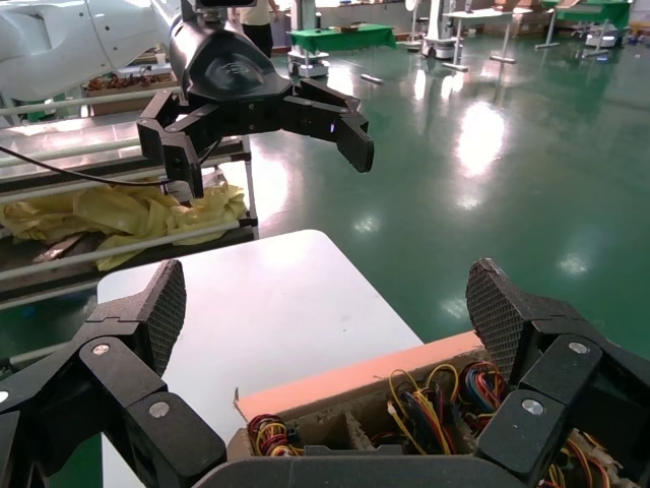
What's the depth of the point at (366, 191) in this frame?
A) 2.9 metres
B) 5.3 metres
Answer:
A) 2.9 metres
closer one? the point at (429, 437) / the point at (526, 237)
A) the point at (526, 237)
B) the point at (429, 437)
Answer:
B) the point at (429, 437)
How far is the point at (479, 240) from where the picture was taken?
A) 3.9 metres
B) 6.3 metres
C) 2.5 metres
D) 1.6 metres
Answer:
C) 2.5 metres
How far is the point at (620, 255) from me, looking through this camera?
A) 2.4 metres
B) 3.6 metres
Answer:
A) 2.4 metres
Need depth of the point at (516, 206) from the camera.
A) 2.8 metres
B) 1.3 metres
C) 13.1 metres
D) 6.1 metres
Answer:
A) 2.8 metres
